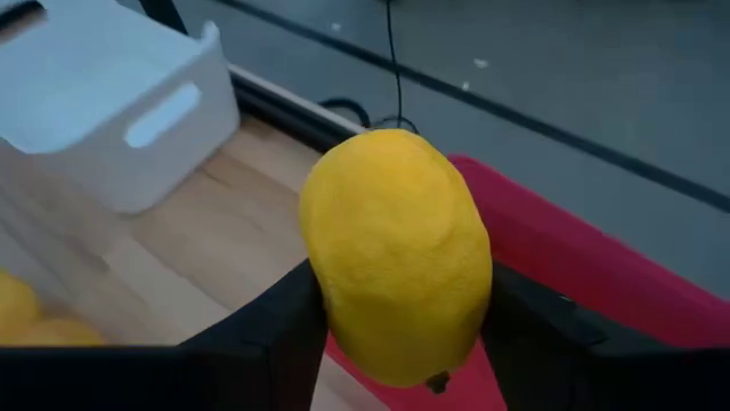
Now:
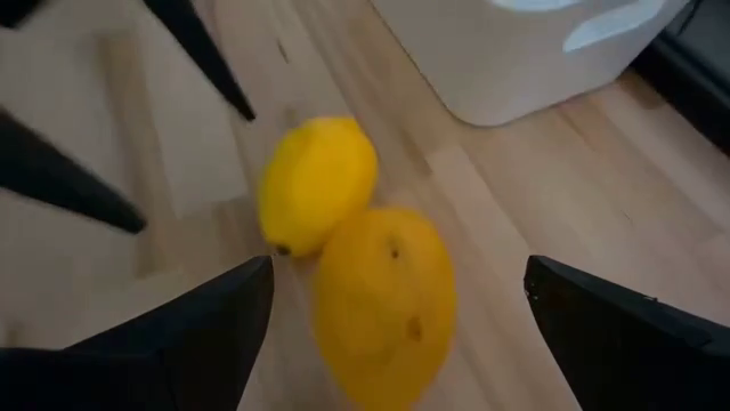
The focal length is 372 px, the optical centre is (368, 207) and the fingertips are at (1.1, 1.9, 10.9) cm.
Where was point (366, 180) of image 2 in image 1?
[24, 307]
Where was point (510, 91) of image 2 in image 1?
[132, 185]
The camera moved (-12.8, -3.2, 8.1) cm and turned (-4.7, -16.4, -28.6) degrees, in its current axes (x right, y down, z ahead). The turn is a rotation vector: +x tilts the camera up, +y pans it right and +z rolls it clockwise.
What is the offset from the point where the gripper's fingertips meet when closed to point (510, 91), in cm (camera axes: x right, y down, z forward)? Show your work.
Same point in image 1: (132, 185)
Lens distortion: small
Corrected for the turn = (132, 185) rotated by (4.7, 16.4, 28.6) degrees = (296, 84)
Disparity in x = 296 - 510 = -214 px
Pixels from centre = 296 - 368 = -72 px
Depth = (focal length * move right - pixels from centre * move ahead) / disparity = (372 * (-12.8) - (-72) * 8.1) / (-214) = (-4761.6 - (-583.2)) / (-214) = -4178.4 / (-214) = 19.5 cm
Right of the camera = (x - centre x) * depth / focal length = (510 - 368) * 19.5 / 372 = 7.4 cm
Down from the camera = (y - centre y) * depth / focal length = (91 - 207) * 19.5 / 372 = -6.1 cm
From the fingertips = (right, down, depth) - fingertips = (7.4, -6.1, 19.5) - (1.1, 1.9, 10.9) = (6.3, -8.0, 8.6) cm
Would the fingertips close on that exact spot? no
